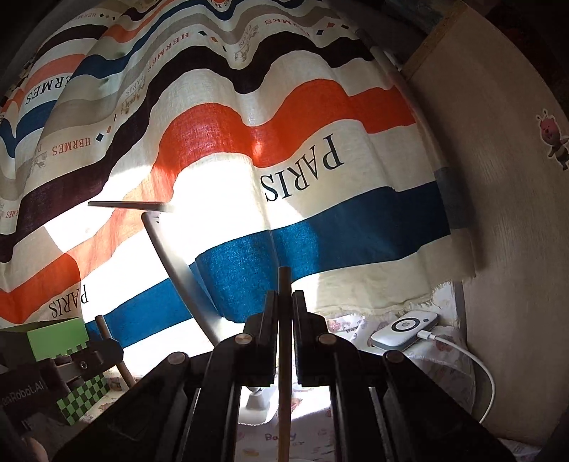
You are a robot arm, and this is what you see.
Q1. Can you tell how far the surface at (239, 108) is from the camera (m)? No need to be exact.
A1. 0.24m

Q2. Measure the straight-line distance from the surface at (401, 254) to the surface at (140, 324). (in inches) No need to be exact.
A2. 13in

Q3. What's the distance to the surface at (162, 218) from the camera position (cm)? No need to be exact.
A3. 21cm

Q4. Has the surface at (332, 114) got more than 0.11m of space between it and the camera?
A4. yep

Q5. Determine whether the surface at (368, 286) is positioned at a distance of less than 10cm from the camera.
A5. nope

